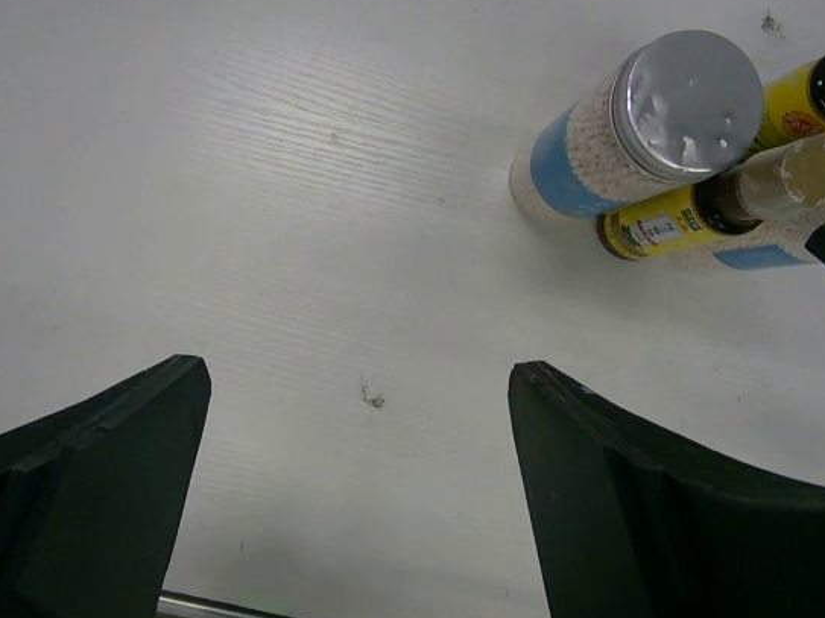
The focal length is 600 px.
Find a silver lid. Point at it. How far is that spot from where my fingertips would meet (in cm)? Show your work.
Where the fingertips would meet: pixel (356, 370), depth ≈ 14.9 cm
Silver lid: pixel (685, 96), depth ≈ 22.2 cm
Ahead = object depth - fingertip depth = 22.2 - 14.9 = 7.3 cm
Right of the fingertips ≈ 12.2 cm
Down from the fingertips ≈ -9.5 cm
Straight-line distance = √(ahead² + right² + down²) = √(7.3² + 12.2² + (-9.5)²) = 17.1 cm
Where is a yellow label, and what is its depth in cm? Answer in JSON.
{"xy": [660, 225], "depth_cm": 30.0}
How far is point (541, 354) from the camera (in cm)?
36.5
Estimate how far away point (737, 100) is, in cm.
22.3
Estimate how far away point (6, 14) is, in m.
0.35
